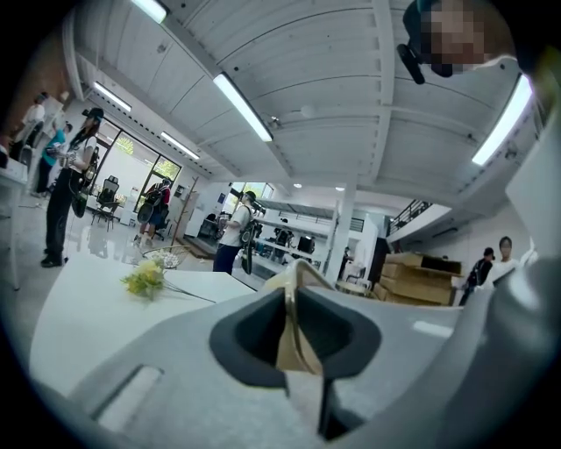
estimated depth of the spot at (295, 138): 214 cm
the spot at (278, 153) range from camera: 259 cm
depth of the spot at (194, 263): 266 cm
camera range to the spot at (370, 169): 227 cm
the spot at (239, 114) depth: 184 cm
